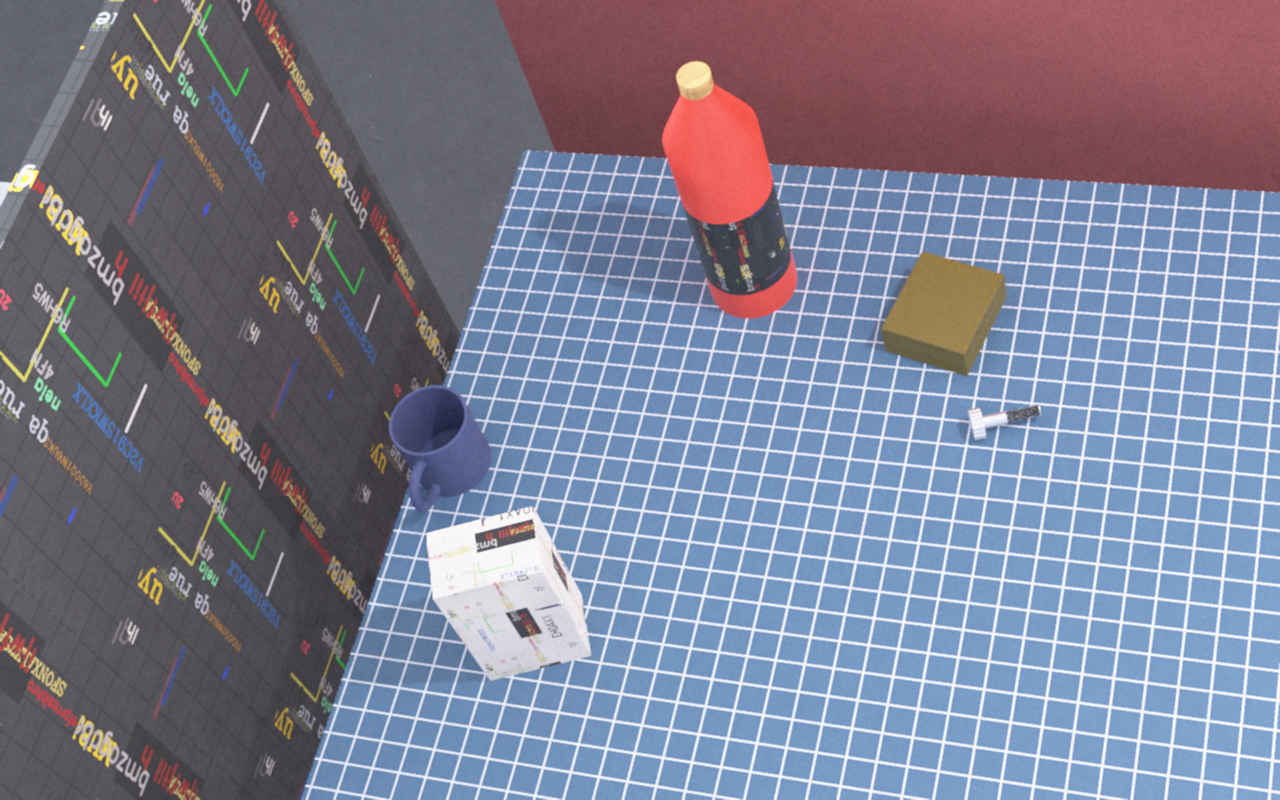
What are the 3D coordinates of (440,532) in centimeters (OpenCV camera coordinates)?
(-17.0, 11.3, 161.0)

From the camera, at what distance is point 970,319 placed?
69.43 inches

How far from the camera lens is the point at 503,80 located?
3343mm

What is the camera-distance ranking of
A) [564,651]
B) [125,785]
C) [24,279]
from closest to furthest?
1. [24,279]
2. [564,651]
3. [125,785]

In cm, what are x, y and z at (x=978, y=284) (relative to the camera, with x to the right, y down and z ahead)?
(32.0, -10.9, 178.2)

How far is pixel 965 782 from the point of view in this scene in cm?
156.9

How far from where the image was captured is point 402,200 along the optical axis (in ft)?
10.644

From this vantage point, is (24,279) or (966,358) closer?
(24,279)

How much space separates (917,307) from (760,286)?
15.3 cm

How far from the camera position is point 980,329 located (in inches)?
69.61

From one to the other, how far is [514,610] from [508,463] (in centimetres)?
25.4

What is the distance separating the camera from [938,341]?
5.769 ft

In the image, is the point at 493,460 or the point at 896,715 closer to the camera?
the point at 896,715

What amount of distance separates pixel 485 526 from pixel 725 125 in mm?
410

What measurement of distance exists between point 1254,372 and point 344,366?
3.283 feet

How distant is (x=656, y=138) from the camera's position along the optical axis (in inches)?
82.84

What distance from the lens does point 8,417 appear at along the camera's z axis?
158.7cm
